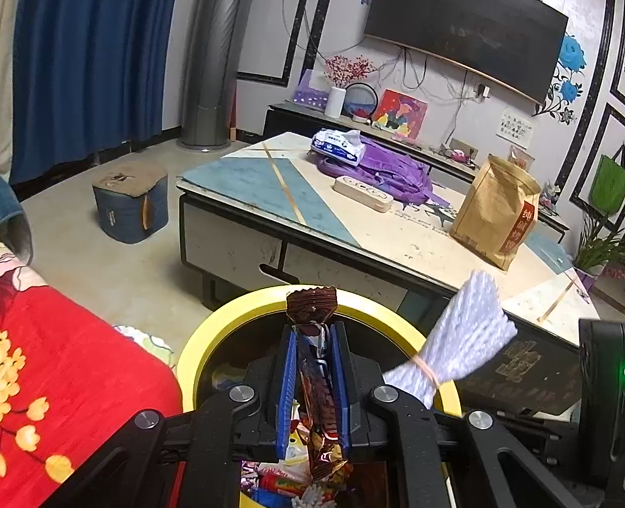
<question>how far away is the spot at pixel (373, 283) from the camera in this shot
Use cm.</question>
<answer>64.2 centimeters</answer>
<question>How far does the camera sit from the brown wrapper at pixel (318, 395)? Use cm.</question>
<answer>9.6 centimeters</answer>
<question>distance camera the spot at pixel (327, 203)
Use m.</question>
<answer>0.740 meters</answer>
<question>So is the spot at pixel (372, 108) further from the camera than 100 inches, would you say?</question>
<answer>nope</answer>
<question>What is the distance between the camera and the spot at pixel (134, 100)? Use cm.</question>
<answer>156.8 centimeters</answer>
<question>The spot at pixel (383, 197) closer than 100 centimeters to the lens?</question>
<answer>yep</answer>
